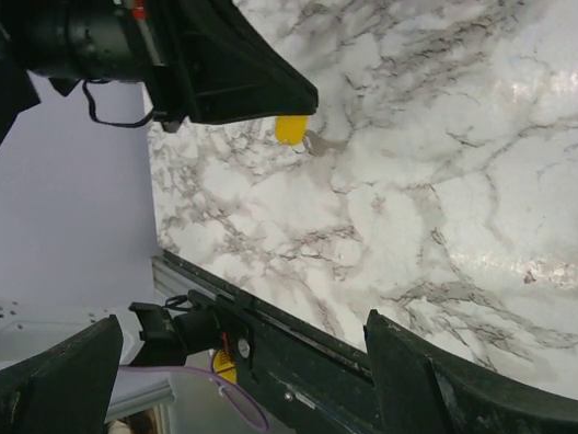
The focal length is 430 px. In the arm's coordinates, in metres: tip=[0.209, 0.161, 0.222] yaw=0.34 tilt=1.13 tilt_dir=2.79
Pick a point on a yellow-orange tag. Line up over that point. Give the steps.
Yellow-orange tag: at (290, 130)
Spot straight below the gripper: (546, 247)
Offset right in the image: about -0.141 m
Offset up in the image: about 0.071 m
Image right, in the arm's axes = (cos(yaw), sin(yaw)) = (cos(0.34), sin(0.34)) = (0.943, 0.333)
Image up, in the arm's axes = (-sin(yaw), cos(yaw)) = (-0.333, 0.943)
Move = offset right * image right + offset up * image up = -0.141 * (0.943, 0.333) + 0.071 * (-0.333, 0.943) = (-0.157, 0.020) m
New position = tip + move = (0.209, 0.161) + (-0.157, 0.020) = (0.052, 0.181) m
Length of the move = sqrt((-0.157)^2 + 0.020^2) = 0.158 m
Lined up to begin with (within 0.02 m)? 0.158 >= 0.02, so no
